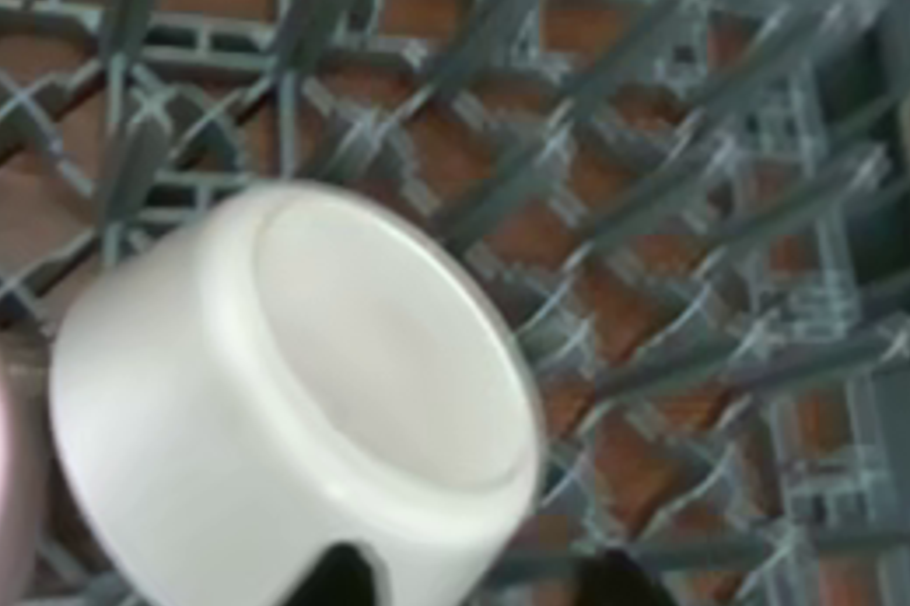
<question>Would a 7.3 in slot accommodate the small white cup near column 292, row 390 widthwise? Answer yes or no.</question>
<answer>yes</answer>
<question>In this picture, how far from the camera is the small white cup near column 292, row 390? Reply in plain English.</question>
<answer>Seen from the camera, the small white cup near column 292, row 390 lies at a depth of 22.6 cm.</answer>
